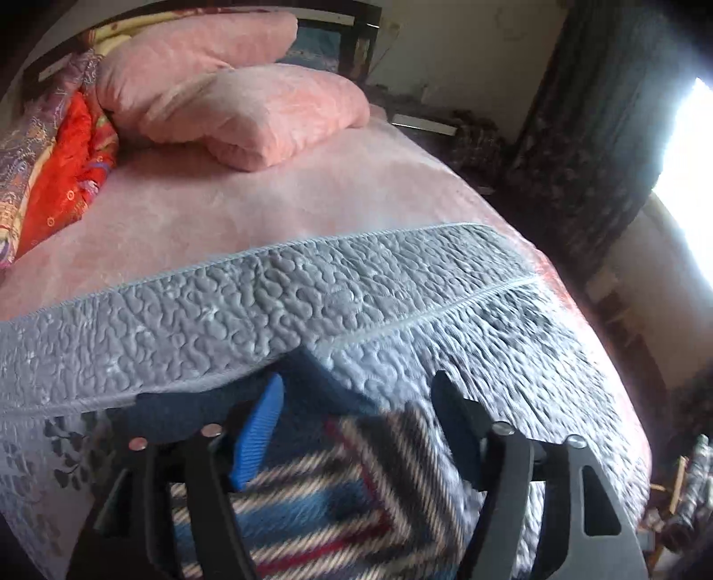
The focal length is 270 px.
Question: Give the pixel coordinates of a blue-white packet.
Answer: No blue-white packet visible

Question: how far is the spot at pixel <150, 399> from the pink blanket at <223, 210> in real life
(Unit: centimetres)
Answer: 29.5 centimetres

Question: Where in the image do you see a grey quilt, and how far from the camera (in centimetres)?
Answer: <401, 286>, 34.6 centimetres

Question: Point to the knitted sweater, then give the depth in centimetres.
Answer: <339, 491>, 16.6 centimetres

